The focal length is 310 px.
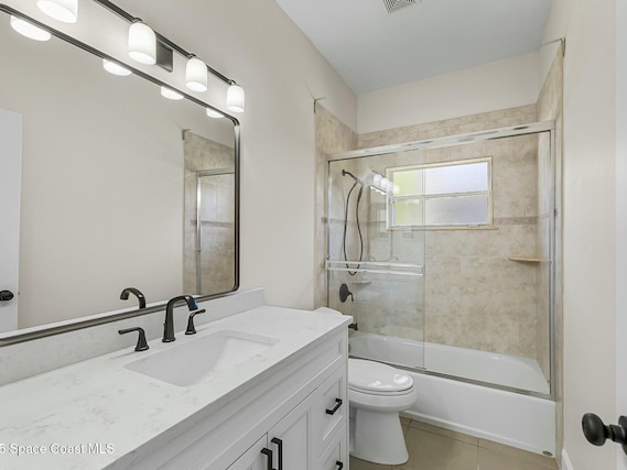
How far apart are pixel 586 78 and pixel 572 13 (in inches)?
18.7

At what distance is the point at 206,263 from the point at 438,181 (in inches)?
90.9

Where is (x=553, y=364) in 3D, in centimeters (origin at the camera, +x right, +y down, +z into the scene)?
(146, 79, 188)

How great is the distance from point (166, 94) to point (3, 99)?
543 mm

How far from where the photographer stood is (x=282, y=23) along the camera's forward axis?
2.05 m

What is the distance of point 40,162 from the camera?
92cm

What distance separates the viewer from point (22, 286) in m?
0.89

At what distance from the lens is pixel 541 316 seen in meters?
2.25

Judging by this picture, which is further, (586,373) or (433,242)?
(433,242)

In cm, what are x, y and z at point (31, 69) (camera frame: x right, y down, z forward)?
(-81, -48, 91)

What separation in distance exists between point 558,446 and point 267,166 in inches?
92.5

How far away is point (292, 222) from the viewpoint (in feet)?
7.04

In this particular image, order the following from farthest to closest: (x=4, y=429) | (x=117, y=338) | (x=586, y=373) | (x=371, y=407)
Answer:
(x=371, y=407) > (x=586, y=373) > (x=117, y=338) > (x=4, y=429)

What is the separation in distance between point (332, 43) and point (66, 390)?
101 inches

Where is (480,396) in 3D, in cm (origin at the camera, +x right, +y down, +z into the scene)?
(109, 105, 201)

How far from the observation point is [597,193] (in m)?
1.16

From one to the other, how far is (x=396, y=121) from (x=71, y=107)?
2.70 metres

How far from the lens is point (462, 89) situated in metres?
2.77

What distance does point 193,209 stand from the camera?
1401 millimetres

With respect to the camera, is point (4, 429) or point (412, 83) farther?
point (412, 83)

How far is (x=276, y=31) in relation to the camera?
1986 mm

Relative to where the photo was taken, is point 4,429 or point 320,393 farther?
point 320,393

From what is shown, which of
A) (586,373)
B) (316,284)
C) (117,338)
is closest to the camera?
(117,338)
